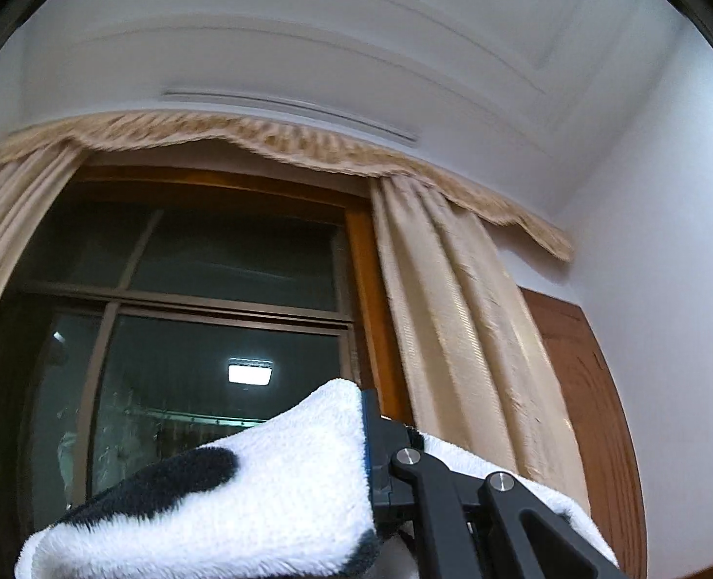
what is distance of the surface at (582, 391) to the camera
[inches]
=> That's 36.7 in.
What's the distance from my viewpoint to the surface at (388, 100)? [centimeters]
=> Roughly 113.4 cm.
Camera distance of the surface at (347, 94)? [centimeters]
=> Somewhere near 109.9 cm.
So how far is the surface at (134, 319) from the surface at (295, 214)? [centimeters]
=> roughly 68.3 cm
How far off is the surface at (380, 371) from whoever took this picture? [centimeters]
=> Depth: 70.3 cm.
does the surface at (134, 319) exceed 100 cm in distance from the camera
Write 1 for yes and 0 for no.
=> 0
